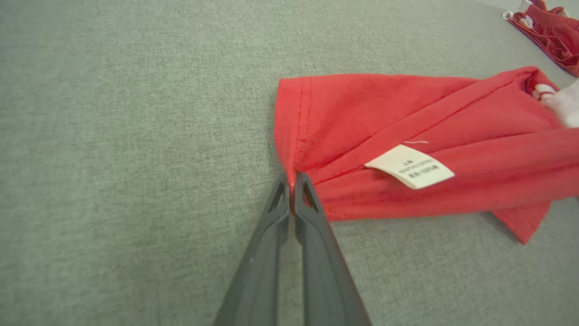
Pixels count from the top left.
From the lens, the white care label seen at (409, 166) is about ninety-nine millimetres away.
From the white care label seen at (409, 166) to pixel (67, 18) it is two hundred thirteen millimetres.
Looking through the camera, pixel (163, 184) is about ninety-five millimetres away.
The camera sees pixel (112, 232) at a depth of eighty-four millimetres.
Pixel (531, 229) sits one hundred twenty-nine millimetres from the camera.
